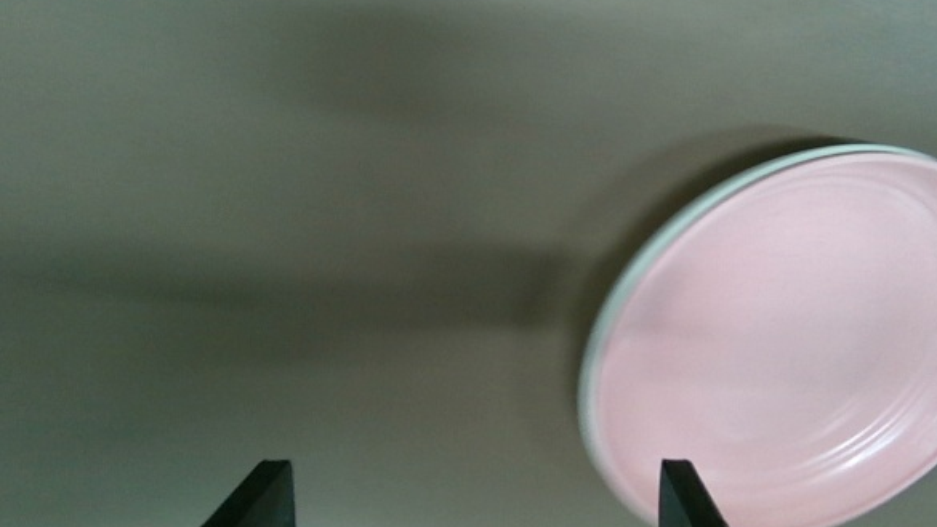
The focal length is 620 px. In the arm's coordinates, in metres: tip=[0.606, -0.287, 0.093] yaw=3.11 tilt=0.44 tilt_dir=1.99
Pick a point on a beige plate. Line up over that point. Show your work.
Beige plate: pixel (617, 313)
Spot straight below the gripper: (442, 289)
Error right in the image ≈ 0.067 m
Error up in the image ≈ -0.012 m
Image right, in the arm's axes = (cos(yaw), sin(yaw)) = (cos(3.11), sin(3.11)) = (-1.000, 0.032)
Image up, in the arm's axes = (-sin(yaw), cos(yaw)) = (-0.032, -1.000)
Move = error right × image right + error up × image up = 0.067 × (-1.000, 0.032) + (-0.012) × (-0.032, -1.000) = (-0.067, 0.014) m
Target = tip + move = (0.606, -0.287) + (-0.067, 0.014) = (0.539, -0.273) m
Length of the move = √((-0.067)² + 0.014²) = 0.068 m
Lined up to begin with (within 0.02 m)? 0.068 ≥ 0.02, so no
